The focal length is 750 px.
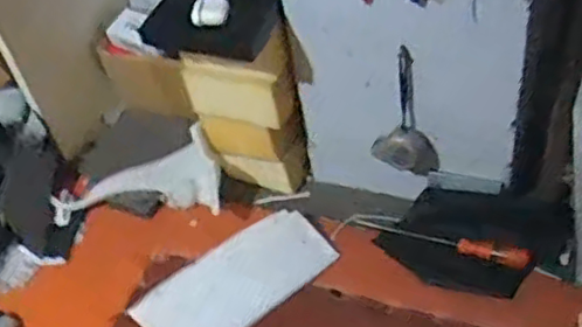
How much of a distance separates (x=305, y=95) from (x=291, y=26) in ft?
0.386

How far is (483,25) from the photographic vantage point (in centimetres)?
99.6

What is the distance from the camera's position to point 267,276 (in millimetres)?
1131

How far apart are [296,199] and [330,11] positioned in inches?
14.74

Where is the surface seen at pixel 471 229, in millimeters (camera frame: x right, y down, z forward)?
(293, 107, 1195)

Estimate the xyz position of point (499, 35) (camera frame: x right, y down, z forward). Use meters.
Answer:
(0.284, -0.174, 1.008)

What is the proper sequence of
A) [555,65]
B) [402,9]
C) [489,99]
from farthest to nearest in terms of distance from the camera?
1. [555,65]
2. [489,99]
3. [402,9]

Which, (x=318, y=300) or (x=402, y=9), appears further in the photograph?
(x=318, y=300)

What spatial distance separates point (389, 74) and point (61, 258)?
0.592m

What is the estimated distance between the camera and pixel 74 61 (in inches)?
53.45

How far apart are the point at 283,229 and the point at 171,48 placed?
0.324m

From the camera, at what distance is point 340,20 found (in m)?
1.005

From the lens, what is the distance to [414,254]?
3.663 feet

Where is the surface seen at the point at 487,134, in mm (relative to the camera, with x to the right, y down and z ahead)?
(297, -43, 1114)

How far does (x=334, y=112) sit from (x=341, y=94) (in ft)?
0.145

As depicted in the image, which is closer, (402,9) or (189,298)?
(402,9)

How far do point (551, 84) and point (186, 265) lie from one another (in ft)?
2.141

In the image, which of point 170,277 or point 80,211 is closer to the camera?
point 170,277

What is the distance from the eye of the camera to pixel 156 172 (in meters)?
1.237

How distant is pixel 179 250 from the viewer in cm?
121.4

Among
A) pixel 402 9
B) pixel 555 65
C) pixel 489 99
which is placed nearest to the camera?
pixel 402 9

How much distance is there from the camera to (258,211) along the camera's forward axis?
1238mm

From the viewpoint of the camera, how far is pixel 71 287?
1177mm
